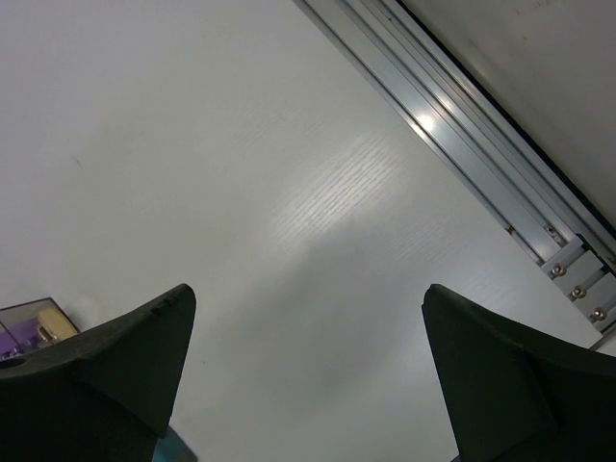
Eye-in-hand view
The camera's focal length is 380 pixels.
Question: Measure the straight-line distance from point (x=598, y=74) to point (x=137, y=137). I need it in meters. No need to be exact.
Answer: Around 0.40 m, point to point.

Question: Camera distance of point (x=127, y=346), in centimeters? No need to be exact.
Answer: Its depth is about 9 cm.

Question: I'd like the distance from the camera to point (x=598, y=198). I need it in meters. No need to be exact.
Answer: Close to 0.35 m.

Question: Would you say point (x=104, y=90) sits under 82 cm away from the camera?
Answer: Yes

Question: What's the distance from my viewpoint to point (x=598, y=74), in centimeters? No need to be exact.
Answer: I'd estimate 26 cm.

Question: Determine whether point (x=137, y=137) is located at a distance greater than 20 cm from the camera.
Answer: Yes

